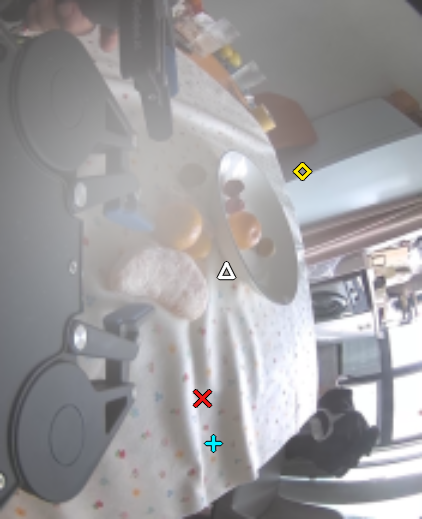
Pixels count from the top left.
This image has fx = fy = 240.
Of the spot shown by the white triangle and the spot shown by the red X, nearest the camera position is the spot shown by the red X.
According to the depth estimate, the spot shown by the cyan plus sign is 180 mm from the camera.
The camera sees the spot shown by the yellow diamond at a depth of 1034 mm.
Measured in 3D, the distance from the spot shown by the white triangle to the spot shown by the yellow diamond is 988 mm.
